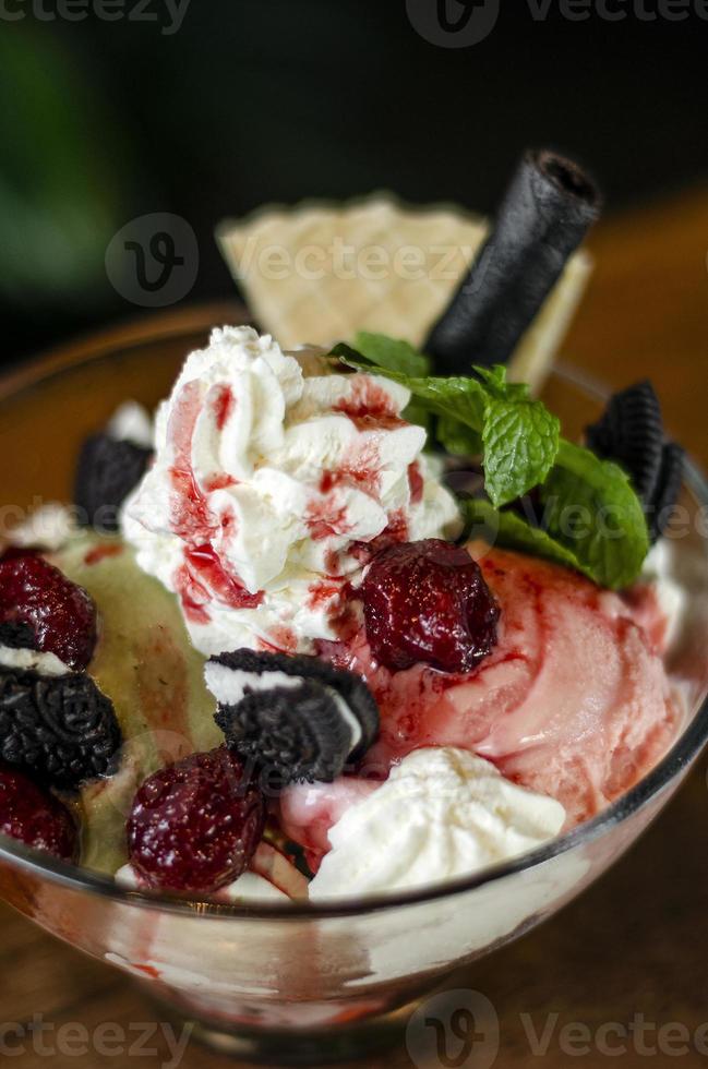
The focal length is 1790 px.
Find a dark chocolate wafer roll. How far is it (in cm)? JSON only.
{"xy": [516, 264], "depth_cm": 32.3}
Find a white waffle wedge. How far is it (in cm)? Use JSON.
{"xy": [374, 274], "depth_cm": 40.9}
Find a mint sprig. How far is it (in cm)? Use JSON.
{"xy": [523, 465], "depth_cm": 29.1}
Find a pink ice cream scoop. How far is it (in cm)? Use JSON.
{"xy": [520, 697], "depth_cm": 28.4}
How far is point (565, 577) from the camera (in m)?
0.302
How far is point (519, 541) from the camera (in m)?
0.304
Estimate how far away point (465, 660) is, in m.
0.278
